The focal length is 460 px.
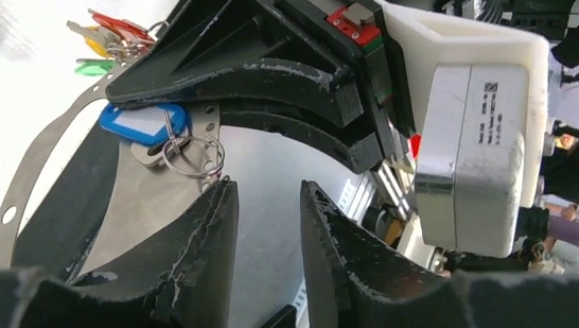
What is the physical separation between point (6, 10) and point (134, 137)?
20.3cm

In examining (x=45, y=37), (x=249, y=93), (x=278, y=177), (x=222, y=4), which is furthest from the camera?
(x=278, y=177)

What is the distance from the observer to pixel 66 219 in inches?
15.01

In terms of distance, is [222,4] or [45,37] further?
[45,37]

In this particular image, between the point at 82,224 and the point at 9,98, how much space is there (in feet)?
0.416

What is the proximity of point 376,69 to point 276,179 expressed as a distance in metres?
0.505

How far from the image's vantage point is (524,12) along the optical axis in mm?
213

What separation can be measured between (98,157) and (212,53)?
9.86 inches

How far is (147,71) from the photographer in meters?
0.201

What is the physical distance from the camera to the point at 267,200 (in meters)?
0.641

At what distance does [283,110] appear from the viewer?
0.175 meters

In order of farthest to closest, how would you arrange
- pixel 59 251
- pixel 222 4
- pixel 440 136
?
pixel 59 251 → pixel 222 4 → pixel 440 136

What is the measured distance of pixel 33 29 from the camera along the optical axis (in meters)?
0.325

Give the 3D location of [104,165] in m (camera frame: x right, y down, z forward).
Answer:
(-0.165, 0.001, 0.405)

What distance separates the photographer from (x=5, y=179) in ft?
1.080

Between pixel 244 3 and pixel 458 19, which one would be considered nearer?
pixel 458 19

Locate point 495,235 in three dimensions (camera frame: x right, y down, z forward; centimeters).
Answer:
(5.1, 1.8, 11.8)

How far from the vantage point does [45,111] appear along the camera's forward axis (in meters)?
0.347

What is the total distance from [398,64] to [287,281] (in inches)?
24.51

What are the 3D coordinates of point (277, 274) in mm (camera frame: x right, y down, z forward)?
(-19, 163, 697)

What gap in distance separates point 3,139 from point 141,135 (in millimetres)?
199

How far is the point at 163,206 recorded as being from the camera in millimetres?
179

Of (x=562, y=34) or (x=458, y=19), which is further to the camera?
(x=562, y=34)
